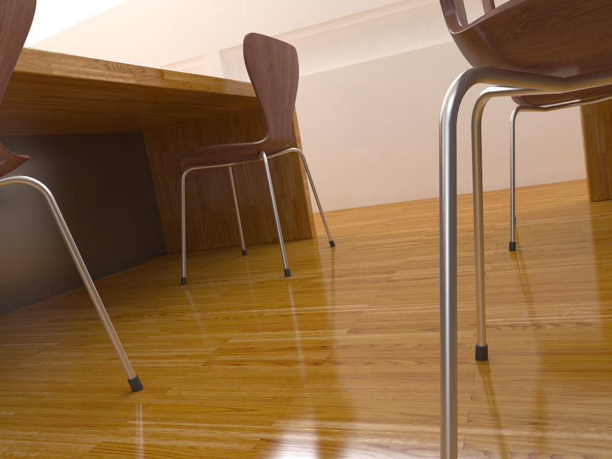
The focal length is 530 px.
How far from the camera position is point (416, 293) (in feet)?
3.72

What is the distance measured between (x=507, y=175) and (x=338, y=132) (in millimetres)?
942

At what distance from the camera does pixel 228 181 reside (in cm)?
226

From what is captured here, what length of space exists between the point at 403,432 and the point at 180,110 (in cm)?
150

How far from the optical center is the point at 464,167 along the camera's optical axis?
111 inches

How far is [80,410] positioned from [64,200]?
129 cm

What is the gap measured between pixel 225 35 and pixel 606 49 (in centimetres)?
307

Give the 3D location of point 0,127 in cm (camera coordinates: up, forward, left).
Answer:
(30, 154, 89)

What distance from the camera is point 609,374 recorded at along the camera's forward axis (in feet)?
2.14

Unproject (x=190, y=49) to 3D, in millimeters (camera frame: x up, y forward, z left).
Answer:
(1113, 3274, 714)

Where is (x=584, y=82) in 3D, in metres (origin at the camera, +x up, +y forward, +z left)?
(0.13, 0.46, -0.24)

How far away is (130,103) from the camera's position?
59.4 inches

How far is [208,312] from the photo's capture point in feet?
4.16

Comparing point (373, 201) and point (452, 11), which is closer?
point (452, 11)

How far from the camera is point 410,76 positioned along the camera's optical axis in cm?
283

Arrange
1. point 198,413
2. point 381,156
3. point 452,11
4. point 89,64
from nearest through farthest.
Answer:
point 452,11 → point 198,413 → point 89,64 → point 381,156

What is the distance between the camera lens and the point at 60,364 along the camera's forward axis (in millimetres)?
1058

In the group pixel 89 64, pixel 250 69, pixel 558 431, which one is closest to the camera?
pixel 558 431

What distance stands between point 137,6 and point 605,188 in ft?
9.46

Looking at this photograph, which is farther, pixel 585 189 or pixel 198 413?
pixel 585 189

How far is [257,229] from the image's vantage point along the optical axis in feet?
7.39

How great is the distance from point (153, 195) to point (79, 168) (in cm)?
43

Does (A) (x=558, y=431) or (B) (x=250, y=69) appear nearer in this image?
(A) (x=558, y=431)
